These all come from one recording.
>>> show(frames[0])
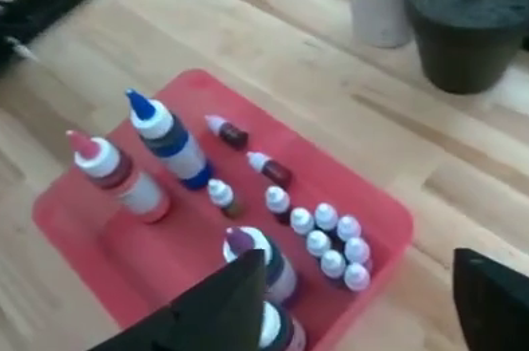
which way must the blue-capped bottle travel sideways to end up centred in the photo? Right
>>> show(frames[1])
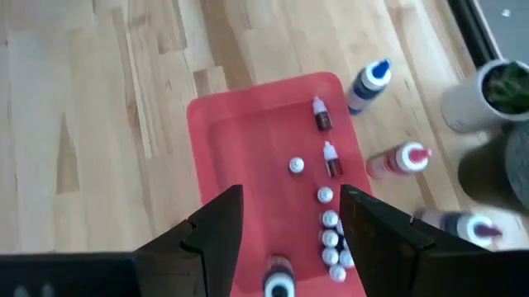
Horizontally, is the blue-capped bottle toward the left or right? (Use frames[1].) Right
